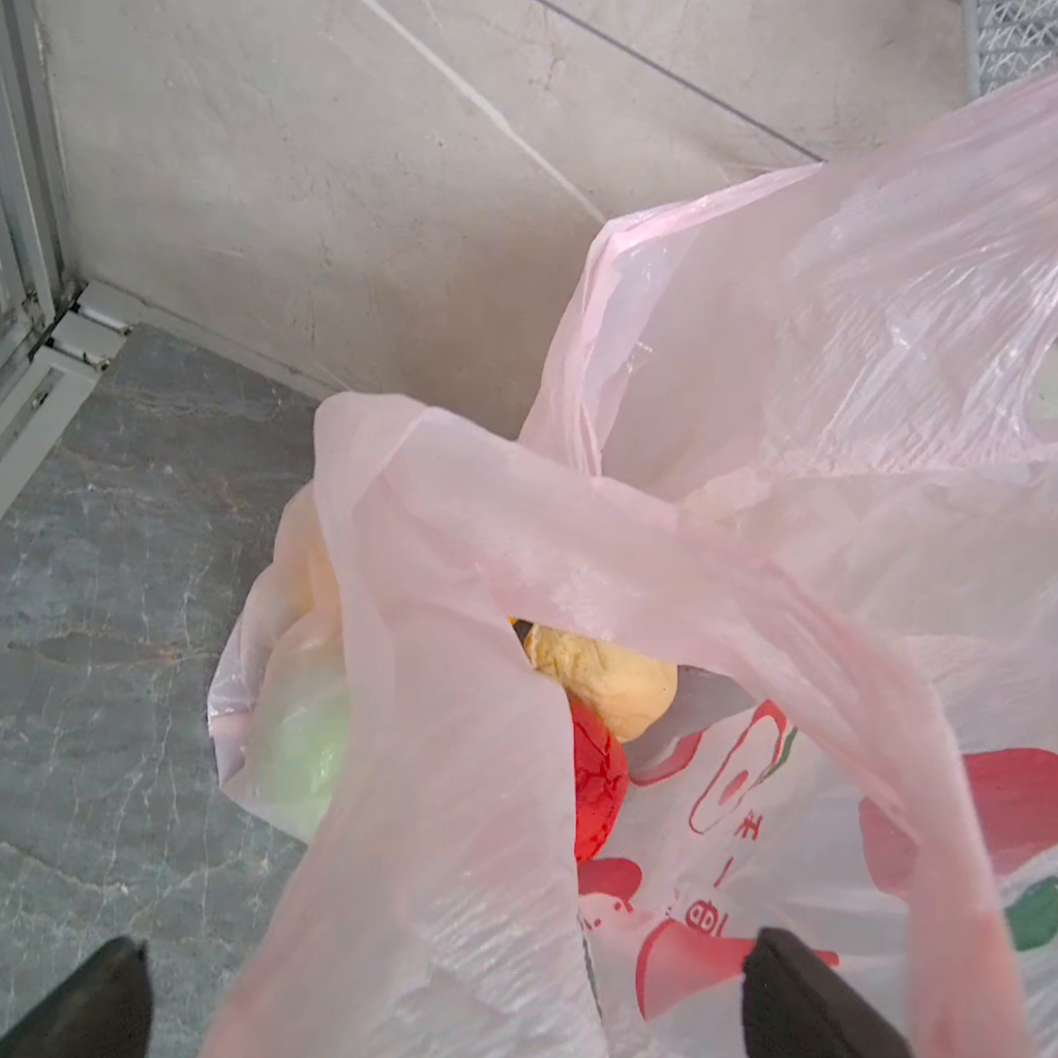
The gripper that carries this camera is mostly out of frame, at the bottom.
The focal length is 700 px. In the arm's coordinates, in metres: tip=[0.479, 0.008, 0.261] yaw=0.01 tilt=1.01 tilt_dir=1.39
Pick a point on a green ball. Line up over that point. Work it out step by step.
Green ball: pixel (306, 748)
Where the gripper would land: (279, 1005)
Offset right in the picture ≈ -0.005 m, after correcting for the viewing angle (in raw pixels, the point is right of the landing spot)
Offset up in the picture ≈ 0.083 m
Picture right, in the arm's axes = (cos(yaw), sin(yaw)) = (cos(0.01), sin(0.01)) = (1.000, 0.010)
Picture up, in the arm's axes = (-sin(yaw), cos(yaw)) = (-0.010, 1.000)
Move = offset right × picture right + offset up × picture up = -0.005 × (1.000, 0.010) + 0.083 × (-0.010, 1.000) = (-0.006, 0.083) m
New position = tip + move = (0.479, 0.008) + (-0.006, 0.083) = (0.473, 0.091) m
Length of the move = √((-0.006)² + 0.083²) = 0.083 m
Lined up to begin with (within 0.02 m)? 0.083 ≥ 0.02, so no
